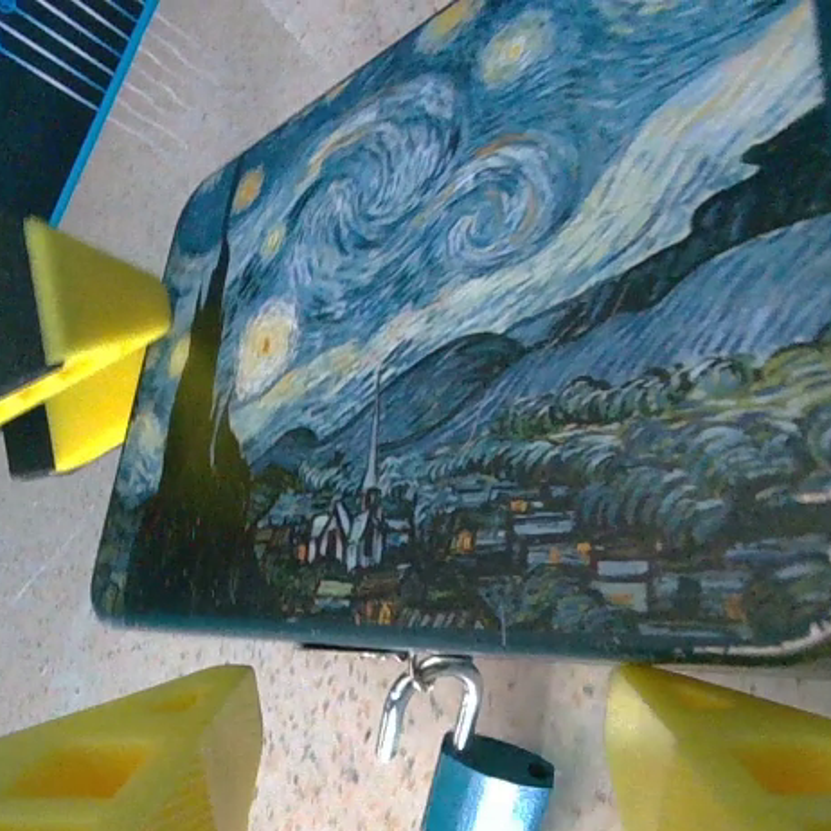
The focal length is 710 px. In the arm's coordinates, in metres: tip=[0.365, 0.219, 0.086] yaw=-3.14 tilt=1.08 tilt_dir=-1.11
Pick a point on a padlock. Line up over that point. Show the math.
Padlock: pixel (488, 795)
Going straight down, the gripper lands at: (442, 701)
Offset right in the image ≈ -0.028 m (measured parallel to the ground, though from here the point appears right of the landing spot)
Offset up in the image ≈ -0.012 m
Image right, in the arm's axes = (cos(yaw), sin(yaw)) = (cos(-3.14), sin(-3.14)) = (-1.000, -0.002)
Image up, in the arm's axes = (-sin(yaw), cos(yaw)) = (0.002, -1.000)
Move = offset right × image right + offset up × image up = -0.028 × (-1.000, -0.002) + (-0.012) × (0.002, -1.000) = (0.028, 0.012) m
Target = tip + move = (0.365, 0.219) + (0.028, 0.012) = (0.393, 0.231) m
Length of the move = √(0.028² + 0.012²) = 0.030 m
Lined up before moving (within 0.02 m)? 0.030 ≥ 0.02, so no
